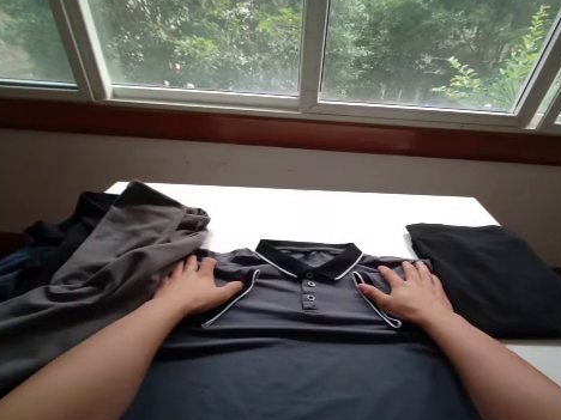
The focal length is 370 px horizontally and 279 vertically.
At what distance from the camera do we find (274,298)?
1.817 ft

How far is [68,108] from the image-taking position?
1.667 m

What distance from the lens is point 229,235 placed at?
0.778 metres

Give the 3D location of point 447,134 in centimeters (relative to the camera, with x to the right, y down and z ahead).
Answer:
(68.7, -40.2, 153.3)

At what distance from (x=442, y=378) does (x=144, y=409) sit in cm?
34.3

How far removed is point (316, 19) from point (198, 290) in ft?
3.340

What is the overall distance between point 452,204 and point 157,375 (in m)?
0.710

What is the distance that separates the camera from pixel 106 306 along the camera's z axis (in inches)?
19.40

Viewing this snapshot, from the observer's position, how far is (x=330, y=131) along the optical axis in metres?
1.620

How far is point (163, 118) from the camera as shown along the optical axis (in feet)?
5.481

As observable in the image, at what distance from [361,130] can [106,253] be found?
4.129 feet

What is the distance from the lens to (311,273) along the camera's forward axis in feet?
1.982

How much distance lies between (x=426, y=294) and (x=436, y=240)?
0.207 m

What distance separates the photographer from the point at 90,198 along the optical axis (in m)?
0.731

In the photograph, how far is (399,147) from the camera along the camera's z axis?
67.97 inches

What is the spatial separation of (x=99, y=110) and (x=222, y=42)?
463.8cm

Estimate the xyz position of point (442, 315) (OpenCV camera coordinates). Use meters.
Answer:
(0.211, 0.183, 0.453)

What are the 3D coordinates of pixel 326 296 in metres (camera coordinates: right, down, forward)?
(0.073, 0.179, 0.555)
